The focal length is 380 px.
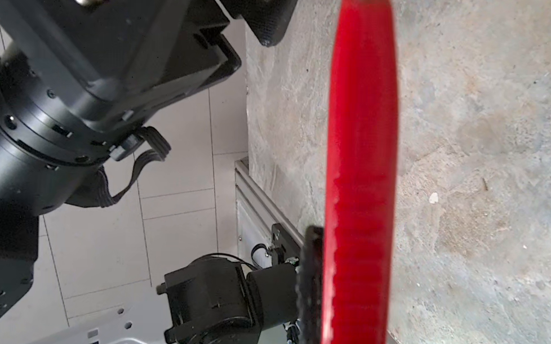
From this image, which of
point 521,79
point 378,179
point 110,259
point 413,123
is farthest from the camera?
point 110,259

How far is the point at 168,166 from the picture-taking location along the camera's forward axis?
68.6 centimetres

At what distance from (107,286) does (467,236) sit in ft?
2.17

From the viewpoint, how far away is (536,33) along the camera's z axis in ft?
0.53

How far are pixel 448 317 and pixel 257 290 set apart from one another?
0.22 m

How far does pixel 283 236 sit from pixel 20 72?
36.8 centimetres

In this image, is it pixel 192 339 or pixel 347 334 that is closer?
pixel 347 334

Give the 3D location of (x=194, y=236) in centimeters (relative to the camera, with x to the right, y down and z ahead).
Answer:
(-14.3, 11.5, 74.5)

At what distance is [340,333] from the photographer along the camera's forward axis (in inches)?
2.58

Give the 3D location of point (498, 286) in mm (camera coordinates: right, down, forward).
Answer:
(128, 62, 198)

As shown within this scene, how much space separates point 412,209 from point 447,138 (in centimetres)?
6.1

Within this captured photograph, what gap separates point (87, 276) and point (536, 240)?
70.3 cm

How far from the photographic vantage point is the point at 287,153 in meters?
0.48

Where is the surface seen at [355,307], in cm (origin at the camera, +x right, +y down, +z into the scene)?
(1.4, 2.2, 6.5)

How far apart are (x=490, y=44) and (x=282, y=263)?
0.33 meters

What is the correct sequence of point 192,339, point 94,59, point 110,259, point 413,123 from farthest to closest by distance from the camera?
point 110,259 → point 192,339 → point 413,123 → point 94,59

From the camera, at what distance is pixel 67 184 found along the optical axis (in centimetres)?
20.9

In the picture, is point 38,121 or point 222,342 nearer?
point 38,121

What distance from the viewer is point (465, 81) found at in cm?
20.5

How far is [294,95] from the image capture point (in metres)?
0.44

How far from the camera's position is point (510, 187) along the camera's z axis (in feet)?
0.60

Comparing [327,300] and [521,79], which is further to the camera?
[521,79]

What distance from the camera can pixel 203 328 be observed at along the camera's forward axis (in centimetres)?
36.4
